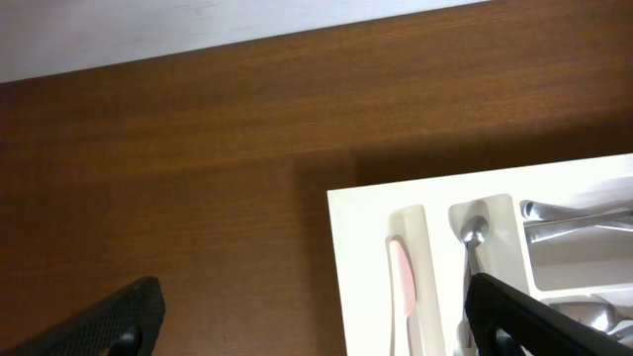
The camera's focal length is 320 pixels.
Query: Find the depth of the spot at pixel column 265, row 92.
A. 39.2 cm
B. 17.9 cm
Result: A
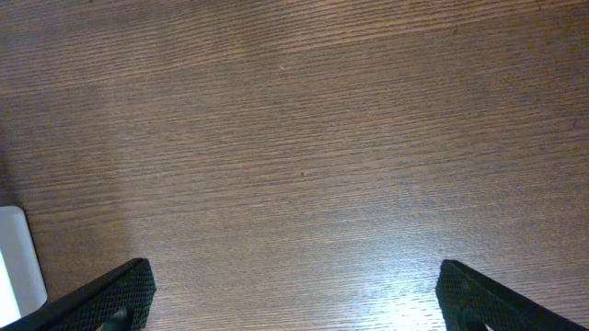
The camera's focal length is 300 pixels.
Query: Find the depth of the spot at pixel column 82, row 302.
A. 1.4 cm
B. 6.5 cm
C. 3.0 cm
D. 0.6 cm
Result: B
